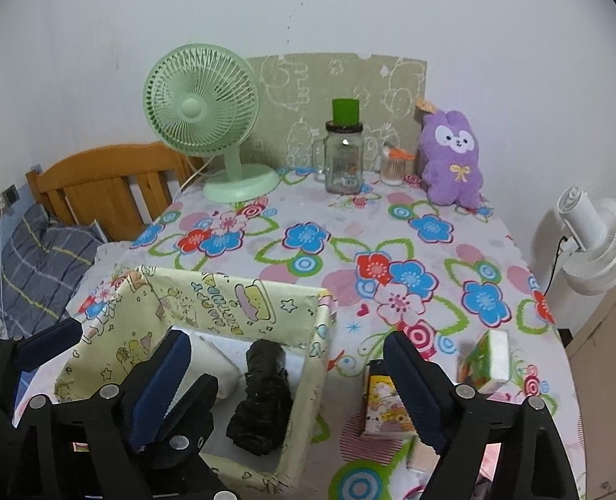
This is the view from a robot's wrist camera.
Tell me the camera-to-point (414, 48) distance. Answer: 456 mm
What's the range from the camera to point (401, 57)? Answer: 475 mm
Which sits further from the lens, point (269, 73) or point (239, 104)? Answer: point (269, 73)
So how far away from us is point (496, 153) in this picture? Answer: 558 mm
